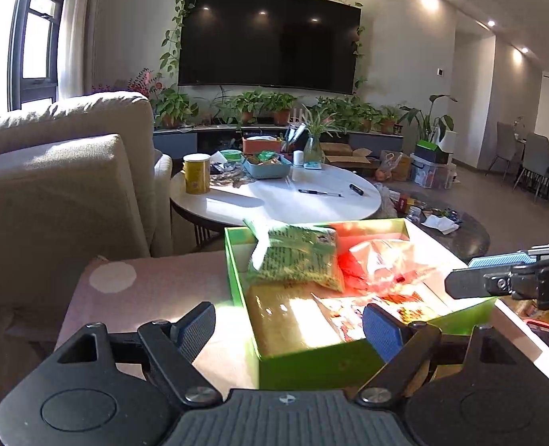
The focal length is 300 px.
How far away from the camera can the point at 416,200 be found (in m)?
1.21

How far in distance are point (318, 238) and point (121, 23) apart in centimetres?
251.2

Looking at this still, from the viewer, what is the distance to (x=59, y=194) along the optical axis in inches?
14.88

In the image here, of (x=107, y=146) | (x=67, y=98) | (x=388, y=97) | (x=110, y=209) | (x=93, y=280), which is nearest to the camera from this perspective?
(x=93, y=280)

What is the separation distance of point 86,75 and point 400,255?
2402mm

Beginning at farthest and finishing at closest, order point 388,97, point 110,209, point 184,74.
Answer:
point 388,97 > point 184,74 > point 110,209

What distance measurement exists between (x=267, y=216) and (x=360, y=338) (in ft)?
2.03

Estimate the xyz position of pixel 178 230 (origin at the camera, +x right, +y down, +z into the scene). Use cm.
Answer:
(-28.7, 2.0, 86.8)

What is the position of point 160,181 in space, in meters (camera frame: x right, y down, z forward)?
(-0.329, -0.123, 0.820)

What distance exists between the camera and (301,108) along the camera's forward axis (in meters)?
2.54

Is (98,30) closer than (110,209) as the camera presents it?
No

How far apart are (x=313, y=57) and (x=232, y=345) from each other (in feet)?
8.70

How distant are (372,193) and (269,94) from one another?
5.487ft

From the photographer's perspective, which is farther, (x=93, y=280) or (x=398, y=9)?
(x=398, y=9)

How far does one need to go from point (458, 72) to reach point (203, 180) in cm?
387.5

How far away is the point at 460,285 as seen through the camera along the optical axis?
14.4cm

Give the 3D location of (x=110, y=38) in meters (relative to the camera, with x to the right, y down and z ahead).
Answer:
(-1.327, -1.493, 1.801)

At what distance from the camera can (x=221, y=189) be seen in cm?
98.0

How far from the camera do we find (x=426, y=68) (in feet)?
8.98

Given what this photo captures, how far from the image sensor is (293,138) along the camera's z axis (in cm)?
135.1

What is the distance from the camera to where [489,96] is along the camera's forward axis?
3117mm

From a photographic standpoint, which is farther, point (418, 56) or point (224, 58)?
point (418, 56)

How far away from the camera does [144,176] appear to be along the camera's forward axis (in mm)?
562
